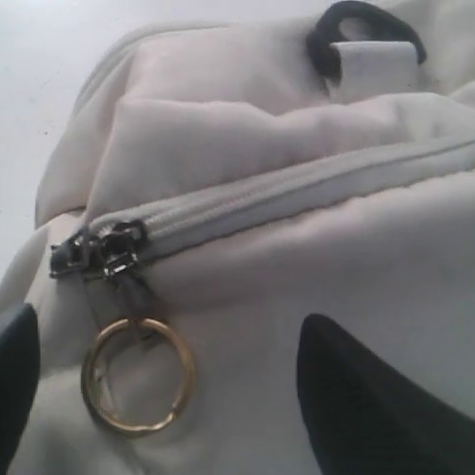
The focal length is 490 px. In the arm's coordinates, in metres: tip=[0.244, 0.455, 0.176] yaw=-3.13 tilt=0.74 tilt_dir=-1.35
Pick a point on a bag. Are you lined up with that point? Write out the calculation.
Bag: pixel (263, 192)
Where the gripper would land if it went straight down: (217, 379)
Gap right in the image ≈ 0.025 m
Gap up in the image ≈ 0.040 m
Image right, in the arm's axes = (cos(yaw), sin(yaw)) = (cos(-3.13), sin(-3.13)) = (-1.000, -0.012)
Image up, in the arm's axes = (-sin(yaw), cos(yaw)) = (0.012, -1.000)
Move = gap right * image right + gap up * image up = 0.025 * (-1.000, -0.012) + 0.040 * (0.012, -1.000) = (-0.025, -0.040) m
Target = tip + move = (0.244, 0.455) + (-0.025, -0.040) = (0.219, 0.415) m
Distance to move = sqrt((-0.025)^2 + (-0.040)^2) = 0.047 m
Lined up (within 0.02 m)? 0.047 >= 0.02, so no
